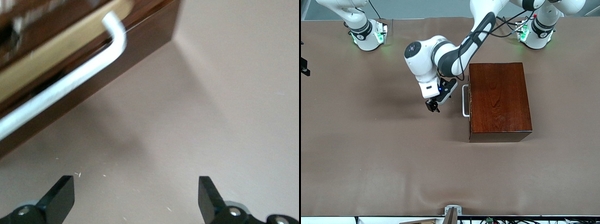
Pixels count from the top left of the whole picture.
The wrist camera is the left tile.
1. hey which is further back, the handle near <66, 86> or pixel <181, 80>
pixel <181, 80>
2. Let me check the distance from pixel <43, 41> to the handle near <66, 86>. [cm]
3.5 centimetres
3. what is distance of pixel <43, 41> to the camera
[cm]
15.0 centimetres
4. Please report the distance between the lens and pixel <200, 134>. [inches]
12.2 inches
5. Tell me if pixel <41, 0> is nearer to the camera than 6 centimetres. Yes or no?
no
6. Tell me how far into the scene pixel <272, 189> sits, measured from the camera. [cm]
29.8 centimetres
